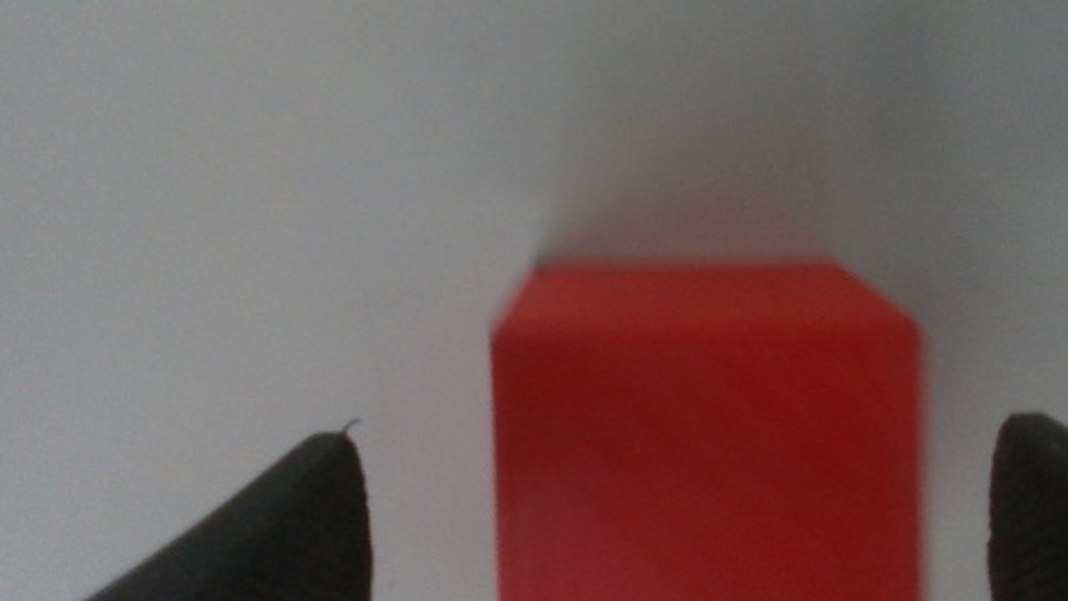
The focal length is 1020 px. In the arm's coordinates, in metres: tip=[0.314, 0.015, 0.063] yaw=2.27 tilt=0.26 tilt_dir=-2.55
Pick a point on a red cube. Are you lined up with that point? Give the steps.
Red cube: pixel (705, 455)
Going straight down, the gripper lands at: (686, 490)
Gap right in the image ~ 0.002 m
Gap up in the image ~ 0.004 m
Image right, in the arm's axes = (cos(yaw), sin(yaw)) = (cos(2.27), sin(2.27)) = (-0.644, 0.765)
Image up, in the arm's axes = (-sin(yaw), cos(yaw)) = (-0.765, -0.644)
Move = gap right * image right + gap up * image up = 0.002 * (-0.644, 0.765) + 0.004 * (-0.765, -0.644) = (-0.004, -0.001) m
Goal = tip + move = (0.314, 0.015) + (-0.004, -0.001) = (0.310, 0.014) m
Length of the move = sqrt((-0.004)**2 + (-0.001)**2) = 0.004 m
Lined up (within 0.02 m)? 0.004 < 0.02, so yes
